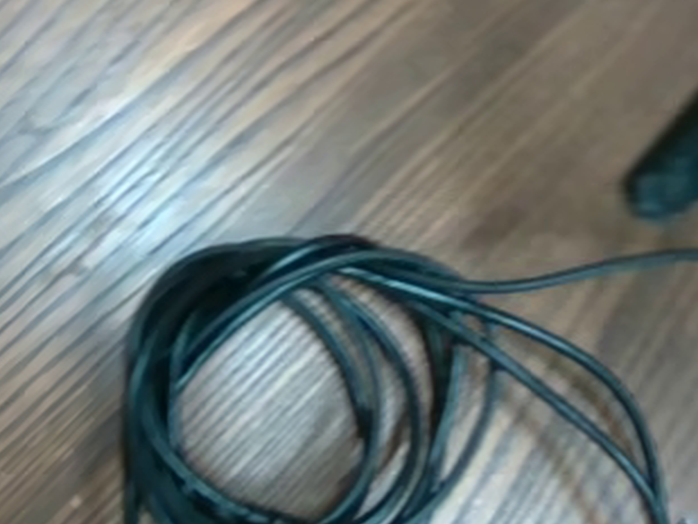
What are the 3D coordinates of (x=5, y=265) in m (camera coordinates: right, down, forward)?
(-0.105, 0.001, 0.219)

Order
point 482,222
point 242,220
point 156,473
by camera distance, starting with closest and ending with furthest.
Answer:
1. point 156,473
2. point 242,220
3. point 482,222

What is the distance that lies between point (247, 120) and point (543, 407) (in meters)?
0.145

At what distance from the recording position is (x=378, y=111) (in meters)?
0.259

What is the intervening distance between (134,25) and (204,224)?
68 mm

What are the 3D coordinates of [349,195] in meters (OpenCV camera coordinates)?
(0.000, -0.022, 0.253)

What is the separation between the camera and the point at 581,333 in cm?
27.3

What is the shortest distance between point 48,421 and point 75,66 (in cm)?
11.1

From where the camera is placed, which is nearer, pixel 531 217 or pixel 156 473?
pixel 156 473

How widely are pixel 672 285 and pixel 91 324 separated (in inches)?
8.38

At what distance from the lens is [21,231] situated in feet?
0.727

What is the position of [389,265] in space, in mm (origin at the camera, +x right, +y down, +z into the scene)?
(13, 1, 246)

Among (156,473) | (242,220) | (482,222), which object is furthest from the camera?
(482,222)

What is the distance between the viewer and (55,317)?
22.2cm

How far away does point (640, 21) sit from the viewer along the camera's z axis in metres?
0.294

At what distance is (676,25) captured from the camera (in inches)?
11.76

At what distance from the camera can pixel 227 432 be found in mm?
232

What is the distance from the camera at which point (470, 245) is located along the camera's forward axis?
0.264 metres

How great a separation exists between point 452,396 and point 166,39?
0.500ft

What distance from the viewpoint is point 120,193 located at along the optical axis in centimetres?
23.1

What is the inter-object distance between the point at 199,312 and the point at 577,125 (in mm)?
158

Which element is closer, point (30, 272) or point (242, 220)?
point (30, 272)
